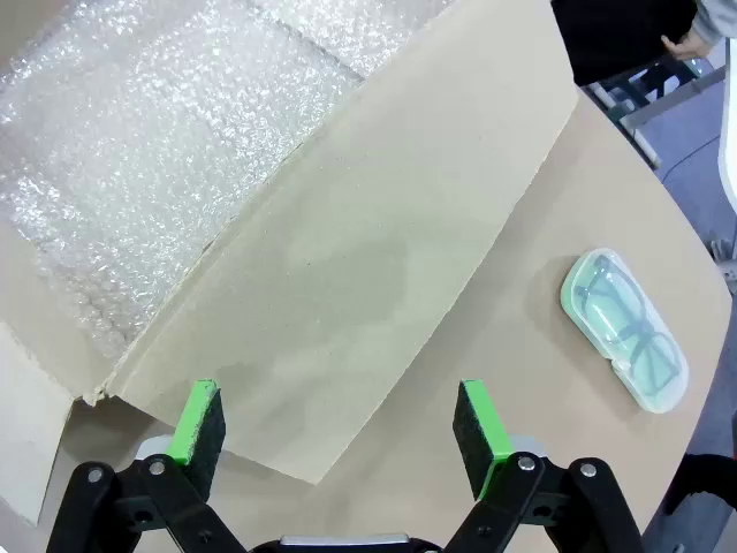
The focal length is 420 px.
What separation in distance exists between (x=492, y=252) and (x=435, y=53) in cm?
14.5

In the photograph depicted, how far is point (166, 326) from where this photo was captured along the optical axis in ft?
0.44

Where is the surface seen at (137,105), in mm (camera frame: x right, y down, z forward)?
(-147, -114, 219)

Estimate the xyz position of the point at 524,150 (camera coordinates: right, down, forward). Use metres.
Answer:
(0.099, -0.086, 0.244)

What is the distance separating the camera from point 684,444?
32.4 centimetres

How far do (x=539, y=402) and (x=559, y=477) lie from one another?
0.678 ft

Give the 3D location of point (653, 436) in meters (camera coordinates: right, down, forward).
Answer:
(0.268, 0.143, 0.310)

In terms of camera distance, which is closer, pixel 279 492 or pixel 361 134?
pixel 361 134

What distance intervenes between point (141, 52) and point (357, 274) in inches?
8.52

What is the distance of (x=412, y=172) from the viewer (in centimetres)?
18.7

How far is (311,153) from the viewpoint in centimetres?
15.3

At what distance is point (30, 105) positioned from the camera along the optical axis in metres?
0.20

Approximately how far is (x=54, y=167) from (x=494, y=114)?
0.27m

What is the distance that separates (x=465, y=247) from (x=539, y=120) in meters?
0.11

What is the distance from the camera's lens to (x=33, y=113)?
0.20 meters

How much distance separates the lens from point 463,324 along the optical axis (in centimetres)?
26.8

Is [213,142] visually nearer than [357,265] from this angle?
No

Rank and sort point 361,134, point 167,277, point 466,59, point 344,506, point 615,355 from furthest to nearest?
point 615,355 > point 344,506 > point 167,277 > point 466,59 > point 361,134

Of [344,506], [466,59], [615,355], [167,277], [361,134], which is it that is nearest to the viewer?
[361,134]

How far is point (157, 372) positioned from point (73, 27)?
0.27 meters

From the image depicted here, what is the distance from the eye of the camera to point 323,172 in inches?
6.23

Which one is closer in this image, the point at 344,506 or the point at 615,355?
the point at 344,506

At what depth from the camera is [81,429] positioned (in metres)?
0.20
